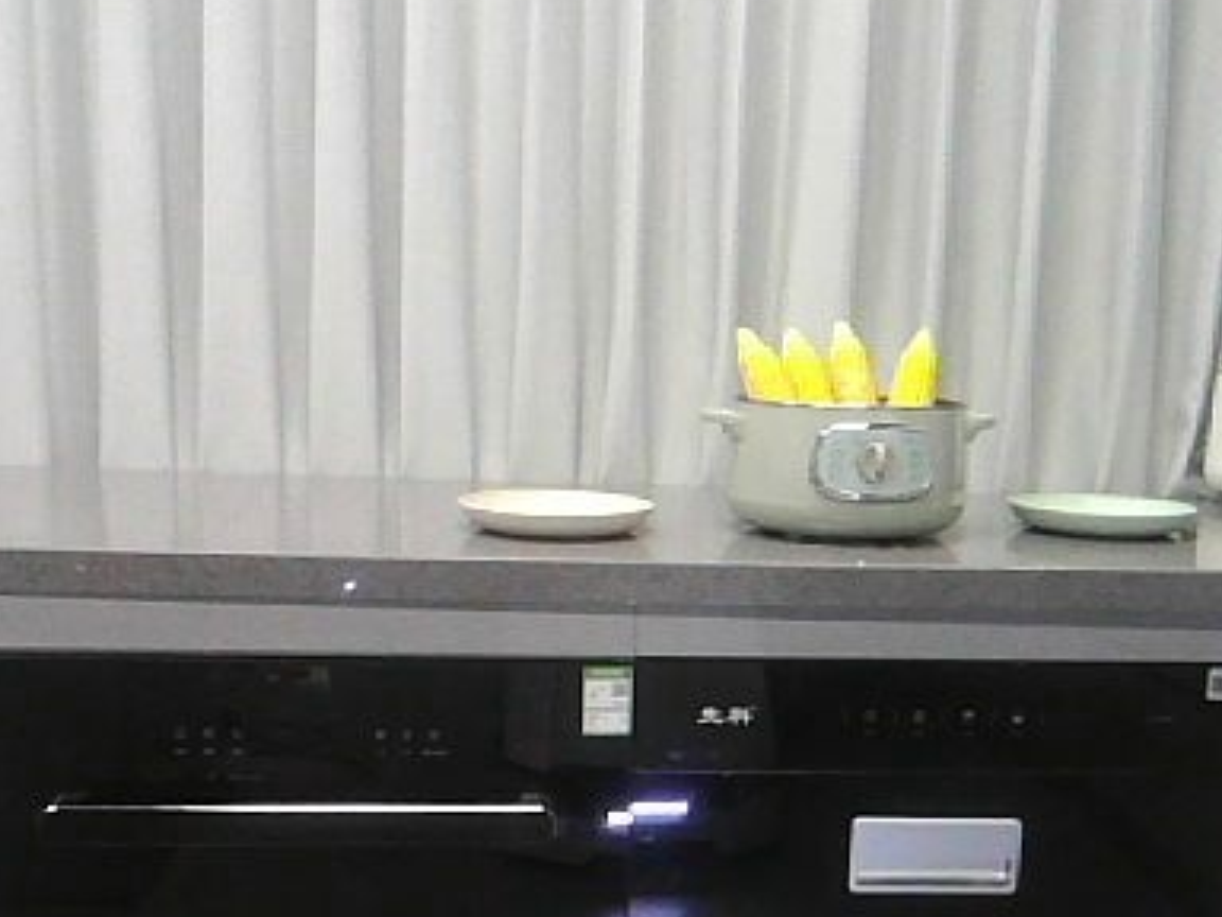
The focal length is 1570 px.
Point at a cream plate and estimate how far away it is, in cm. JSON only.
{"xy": [529, 514], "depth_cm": 163.6}
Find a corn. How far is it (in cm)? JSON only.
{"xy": [762, 364], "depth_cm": 162.0}
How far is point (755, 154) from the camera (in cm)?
195.6
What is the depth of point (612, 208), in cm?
195.5
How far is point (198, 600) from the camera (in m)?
1.38
